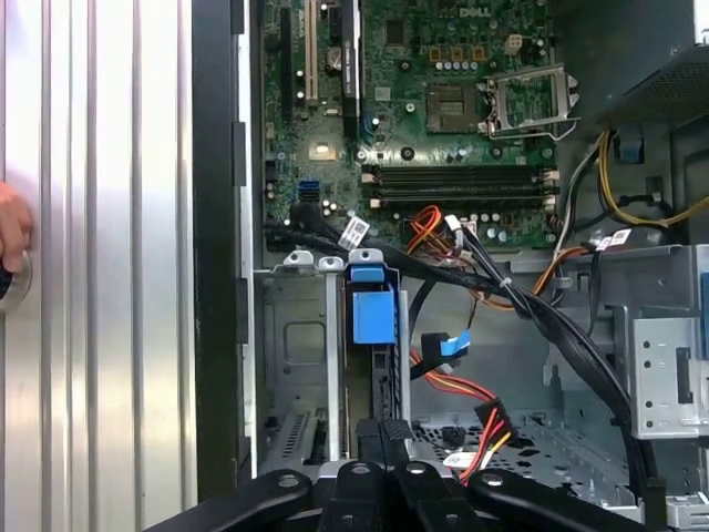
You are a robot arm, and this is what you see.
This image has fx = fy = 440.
depth check: pixel (194,187) beyond pixel (346,184)?
A) Yes
B) No
Answer: B
How far are pixel (70,450) and pixel (632,297) from each other?
A) 2.9 inches
B) 9.8 inches
C) 5.4 inches
D) 17.9 inches
Answer: D
In terms of distance from the camera, does pixel (562,214) exceed the disk at pixel (368,305)?
A) Yes
B) No
Answer: A
quick q: pixel (456,325) under 10 inches from the cam?
A) Yes
B) No
Answer: B
Is pixel (655,396) nearer than 16 inches to the camera or not?
A) No
B) Yes
Answer: B
What is the range offset of pixel (70,450) behind pixel (632,297)?
A) 15.0 inches
B) 28.9 inches
C) 7.8 inches
D) 4.1 inches
Answer: D
Between pixel (562,214) and pixel (194,187), how far is it?
A) 47.1 inches
B) 23.7 inches
C) 11.9 inches
Answer: C
